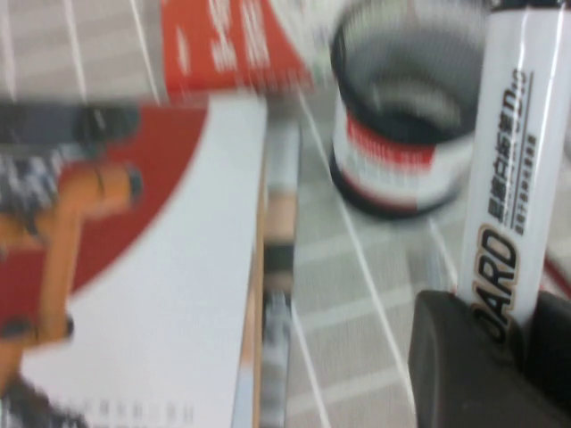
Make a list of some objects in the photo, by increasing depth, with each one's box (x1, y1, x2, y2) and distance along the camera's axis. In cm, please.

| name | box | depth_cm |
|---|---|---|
| tape roll | [330, 0, 485, 218] | 30.8 |
| white book | [0, 95, 267, 428] | 31.0 |

